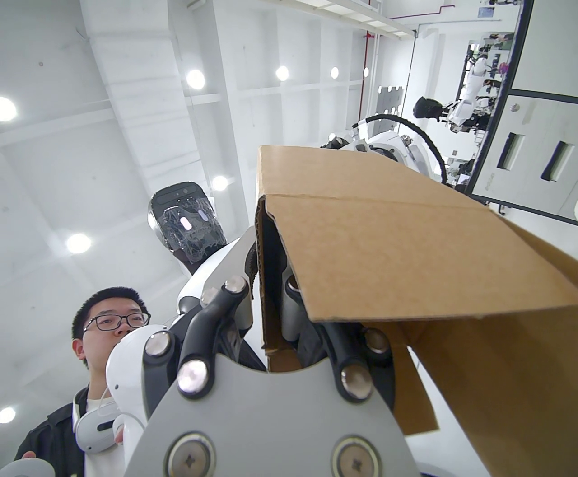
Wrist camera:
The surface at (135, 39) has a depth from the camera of 2.362 meters.
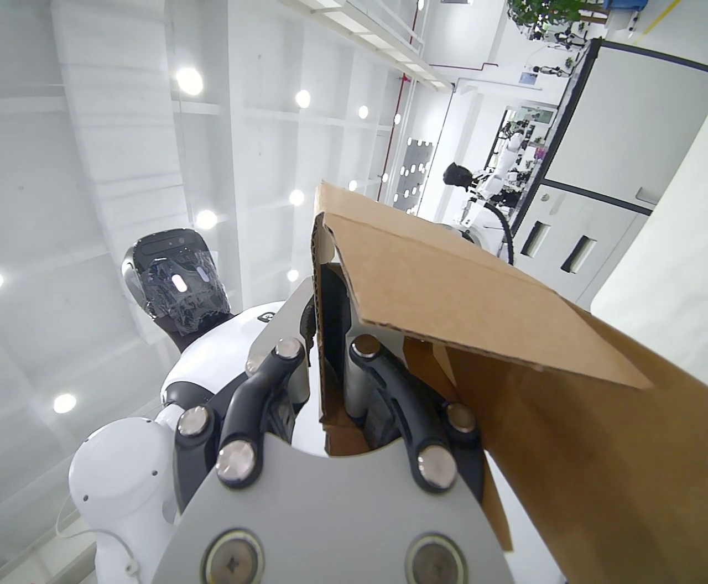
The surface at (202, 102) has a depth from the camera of 3.262 meters.
